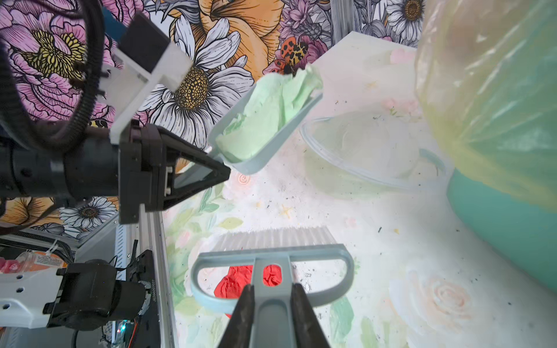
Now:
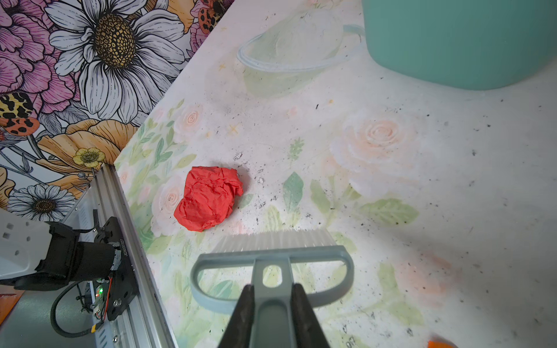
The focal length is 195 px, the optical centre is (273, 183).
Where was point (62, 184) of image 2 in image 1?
[109, 197]
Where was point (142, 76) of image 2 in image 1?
[204, 118]
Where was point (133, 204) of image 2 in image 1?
[170, 244]
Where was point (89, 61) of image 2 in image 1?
[165, 102]
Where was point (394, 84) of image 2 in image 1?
[471, 245]
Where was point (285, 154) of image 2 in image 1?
[338, 269]
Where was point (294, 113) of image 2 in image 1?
[354, 225]
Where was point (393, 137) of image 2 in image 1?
[464, 310]
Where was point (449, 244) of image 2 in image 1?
out of view
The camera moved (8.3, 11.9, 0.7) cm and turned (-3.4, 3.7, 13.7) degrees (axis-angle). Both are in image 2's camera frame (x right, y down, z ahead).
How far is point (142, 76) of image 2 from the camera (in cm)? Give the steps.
In image 1: (204, 118)
Lens distortion: small, but non-square pixels can throw off triangulation
Depth ≈ 52.3 cm
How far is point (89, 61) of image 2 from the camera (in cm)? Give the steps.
In image 1: (165, 102)
Lens distortion: small, but non-square pixels can throw off triangulation
Depth ≈ 44.7 cm
